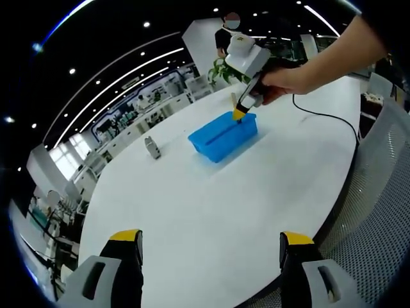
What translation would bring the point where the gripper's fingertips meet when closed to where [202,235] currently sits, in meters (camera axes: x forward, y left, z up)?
(0.081, 0.021, -0.052)

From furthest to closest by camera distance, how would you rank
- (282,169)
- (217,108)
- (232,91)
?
(232,91) > (217,108) > (282,169)

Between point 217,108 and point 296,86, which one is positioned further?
point 217,108

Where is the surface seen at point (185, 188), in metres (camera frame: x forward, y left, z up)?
(0.297, 0.060, -0.049)

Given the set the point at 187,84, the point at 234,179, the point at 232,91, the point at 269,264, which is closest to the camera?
the point at 269,264

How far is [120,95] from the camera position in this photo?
3781 mm

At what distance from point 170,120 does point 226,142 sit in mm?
739

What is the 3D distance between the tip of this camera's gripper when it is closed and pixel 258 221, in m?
0.09

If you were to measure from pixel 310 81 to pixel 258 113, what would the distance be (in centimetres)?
30.3

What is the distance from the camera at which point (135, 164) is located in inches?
21.84

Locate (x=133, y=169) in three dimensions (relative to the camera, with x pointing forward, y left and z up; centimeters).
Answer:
(52.1, 35.1, -1.1)

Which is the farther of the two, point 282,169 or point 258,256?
point 282,169

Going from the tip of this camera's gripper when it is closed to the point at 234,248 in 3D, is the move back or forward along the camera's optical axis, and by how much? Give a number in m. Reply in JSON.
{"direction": "forward", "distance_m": 0.047}

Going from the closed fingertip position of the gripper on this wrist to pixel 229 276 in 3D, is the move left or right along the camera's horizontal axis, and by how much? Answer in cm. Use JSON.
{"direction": "right", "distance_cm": 1.9}

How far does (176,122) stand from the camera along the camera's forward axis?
77.3 cm

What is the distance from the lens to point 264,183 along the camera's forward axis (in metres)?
0.23

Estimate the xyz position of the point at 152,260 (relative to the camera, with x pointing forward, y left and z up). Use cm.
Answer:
(18.3, 11.0, -17.0)

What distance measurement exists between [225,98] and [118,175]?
0.77 meters

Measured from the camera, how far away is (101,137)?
4.04 metres

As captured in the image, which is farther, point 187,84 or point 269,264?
point 187,84

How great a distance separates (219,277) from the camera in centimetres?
13.6

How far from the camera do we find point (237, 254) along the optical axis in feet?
0.51

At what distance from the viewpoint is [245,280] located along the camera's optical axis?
0.12 meters

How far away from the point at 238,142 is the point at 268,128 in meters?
0.11

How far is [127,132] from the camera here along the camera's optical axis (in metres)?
2.18

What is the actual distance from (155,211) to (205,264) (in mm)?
173

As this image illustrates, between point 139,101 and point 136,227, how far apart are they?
547.9cm
